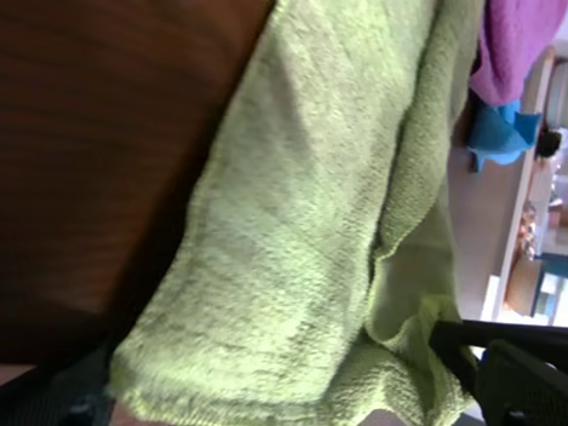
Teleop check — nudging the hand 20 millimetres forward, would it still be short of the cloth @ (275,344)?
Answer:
yep
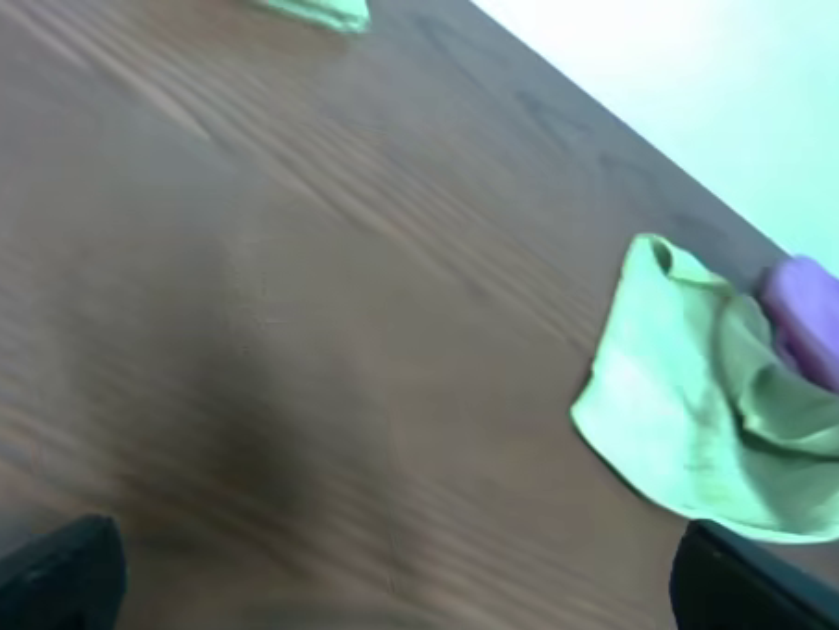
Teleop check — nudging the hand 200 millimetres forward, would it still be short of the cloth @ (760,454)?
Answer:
yep
